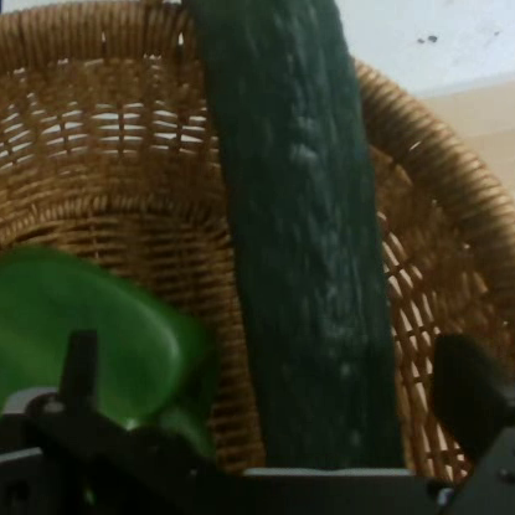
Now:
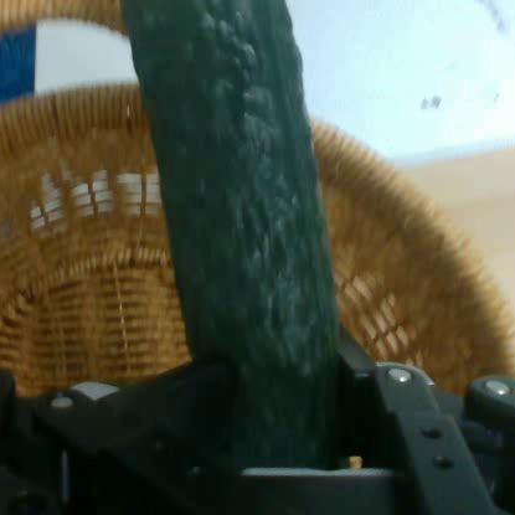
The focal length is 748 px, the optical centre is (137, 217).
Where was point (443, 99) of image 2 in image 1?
[440, 38]
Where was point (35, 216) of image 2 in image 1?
[2, 155]
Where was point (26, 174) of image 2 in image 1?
out of view
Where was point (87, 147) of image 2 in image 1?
[58, 77]
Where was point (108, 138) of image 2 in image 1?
[81, 69]
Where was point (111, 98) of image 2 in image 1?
[83, 22]
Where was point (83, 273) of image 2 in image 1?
[56, 220]
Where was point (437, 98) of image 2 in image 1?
[434, 37]
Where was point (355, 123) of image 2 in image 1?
hidden
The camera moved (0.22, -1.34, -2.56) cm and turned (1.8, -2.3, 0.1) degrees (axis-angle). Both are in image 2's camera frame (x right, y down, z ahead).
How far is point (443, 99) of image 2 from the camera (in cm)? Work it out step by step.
Match in image 1: (440, 38)
Lens distortion: small
Without the rotation = (440, 38) rotated by (-1.8, 2.3, -0.1) degrees = (473, 59)
Parallax in y = 59 - 99 = -40 px
Pixels from centre = 59 - 217 = -158 px
Depth = (focal length * move down - pixels from centre * move ahead) / parallax = (748 * (-1.34) - (-158) * (-2.56)) / (-40) = (-1002.32 - 404.48) / (-40) = -1406.8 / (-40) = 35.2 cm
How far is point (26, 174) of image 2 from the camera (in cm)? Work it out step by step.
Match in image 1: out of view, so can't triangulate
Depth by eye ≈ 29.8 cm
